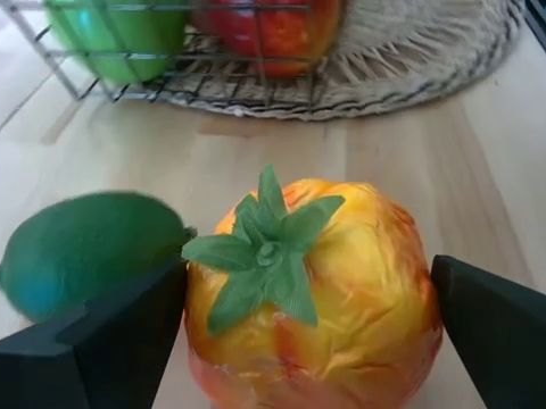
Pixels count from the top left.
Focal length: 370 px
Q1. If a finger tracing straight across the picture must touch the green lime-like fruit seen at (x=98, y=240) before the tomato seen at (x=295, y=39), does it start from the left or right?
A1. left

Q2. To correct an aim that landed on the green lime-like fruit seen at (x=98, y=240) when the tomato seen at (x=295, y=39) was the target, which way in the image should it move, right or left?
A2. right

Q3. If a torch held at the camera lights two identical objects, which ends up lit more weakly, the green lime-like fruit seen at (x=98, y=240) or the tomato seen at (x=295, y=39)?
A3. the tomato

